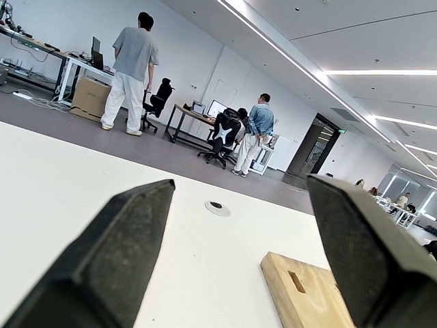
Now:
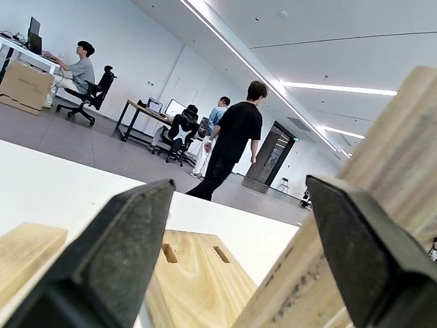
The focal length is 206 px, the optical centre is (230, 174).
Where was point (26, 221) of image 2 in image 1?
hidden
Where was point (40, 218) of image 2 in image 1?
hidden
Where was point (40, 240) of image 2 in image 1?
hidden
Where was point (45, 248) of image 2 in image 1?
hidden
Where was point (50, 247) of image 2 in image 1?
hidden
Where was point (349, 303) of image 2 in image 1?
on the gripper
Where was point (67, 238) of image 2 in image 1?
hidden
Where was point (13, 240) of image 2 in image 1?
hidden
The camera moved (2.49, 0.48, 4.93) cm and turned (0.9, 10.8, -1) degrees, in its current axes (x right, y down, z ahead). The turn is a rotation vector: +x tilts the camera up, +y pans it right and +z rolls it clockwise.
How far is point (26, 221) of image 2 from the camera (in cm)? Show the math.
Match in image 1: hidden, so can't triangulate
Depth by eye ≈ 21.9 cm
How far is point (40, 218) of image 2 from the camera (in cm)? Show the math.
Match in image 1: hidden, so can't triangulate
Depth by eye ≈ 23.4 cm
